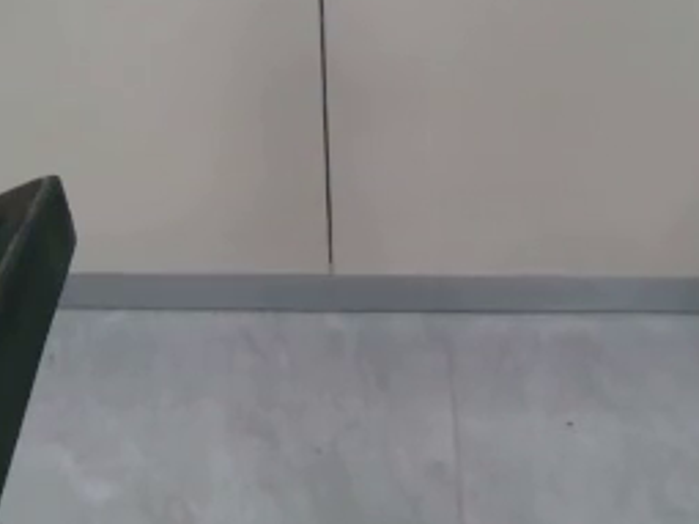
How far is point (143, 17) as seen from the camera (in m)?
0.713

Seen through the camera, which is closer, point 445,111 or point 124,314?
point 445,111

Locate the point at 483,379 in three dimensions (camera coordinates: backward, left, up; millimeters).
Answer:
(-968, -144, -127)

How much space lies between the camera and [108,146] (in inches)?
31.71

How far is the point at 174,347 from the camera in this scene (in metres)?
1.002

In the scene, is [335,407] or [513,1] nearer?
[513,1]

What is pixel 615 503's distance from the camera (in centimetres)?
86.6

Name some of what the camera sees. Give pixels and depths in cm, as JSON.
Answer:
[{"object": "grey floor", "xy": [371, 475], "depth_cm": 89.2}]

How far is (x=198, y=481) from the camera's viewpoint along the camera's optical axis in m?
0.889

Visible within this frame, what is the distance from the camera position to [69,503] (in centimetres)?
87.2

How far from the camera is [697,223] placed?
0.869 meters

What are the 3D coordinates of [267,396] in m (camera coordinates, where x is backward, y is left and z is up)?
(-0.958, 0.088, -0.143)

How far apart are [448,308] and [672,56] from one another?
39.6cm

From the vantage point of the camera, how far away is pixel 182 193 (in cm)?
84.7

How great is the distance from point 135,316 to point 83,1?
0.423 metres

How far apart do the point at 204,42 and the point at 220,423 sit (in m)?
0.404

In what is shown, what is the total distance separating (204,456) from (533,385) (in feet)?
1.158
